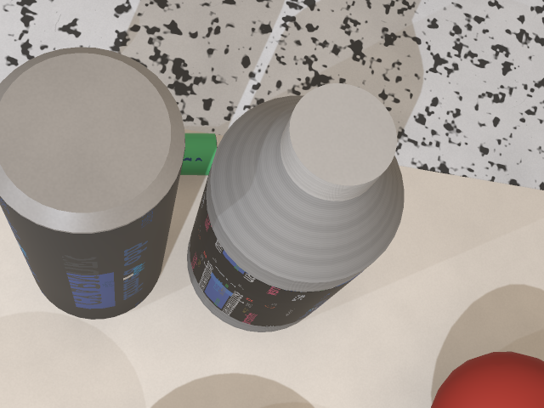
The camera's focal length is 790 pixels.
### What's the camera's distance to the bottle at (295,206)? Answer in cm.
about 22.6 cm

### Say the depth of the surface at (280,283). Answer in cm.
about 24.8 cm

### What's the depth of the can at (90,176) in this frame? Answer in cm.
about 20.1 cm

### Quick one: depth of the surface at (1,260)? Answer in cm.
about 32.2 cm

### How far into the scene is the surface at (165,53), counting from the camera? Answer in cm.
about 36.5 cm

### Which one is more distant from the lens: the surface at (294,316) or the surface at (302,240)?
the surface at (294,316)

